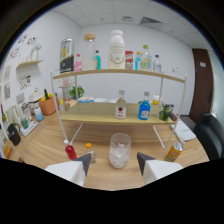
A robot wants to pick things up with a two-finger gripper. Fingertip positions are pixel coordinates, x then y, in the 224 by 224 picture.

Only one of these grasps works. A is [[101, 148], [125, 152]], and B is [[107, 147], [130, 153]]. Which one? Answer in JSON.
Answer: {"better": "B", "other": "finger_hits_object"}

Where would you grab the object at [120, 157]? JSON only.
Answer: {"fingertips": [[107, 144], [133, 147]]}

